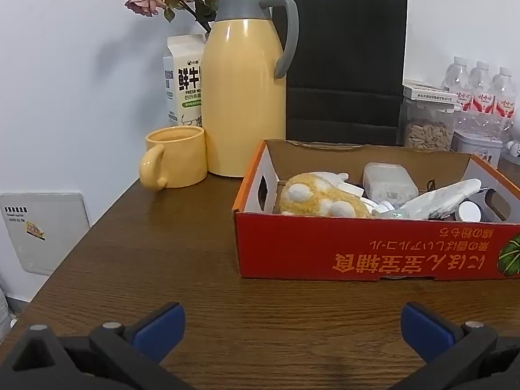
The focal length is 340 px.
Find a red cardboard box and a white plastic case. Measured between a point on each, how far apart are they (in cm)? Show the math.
Red cardboard box: pixel (391, 251), depth ≈ 29.2 cm
White plastic case: pixel (388, 181), depth ≈ 42.8 cm
Gap across the image ≈ 8.7 cm
Depth gap = 42.8 - 29.2 = 13.6 cm
Straight-line distance = sqrt(gap across the image^2 + depth gap^2) = sqrt(8.7^2 + 13.6^2) = 16.1 cm
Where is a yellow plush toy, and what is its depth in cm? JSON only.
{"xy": [319, 199], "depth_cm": 35.3}
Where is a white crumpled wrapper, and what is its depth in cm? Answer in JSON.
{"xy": [443, 197], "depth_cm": 34.1}
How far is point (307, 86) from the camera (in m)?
0.606
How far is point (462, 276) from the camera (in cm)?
30.9
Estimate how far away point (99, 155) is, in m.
0.786
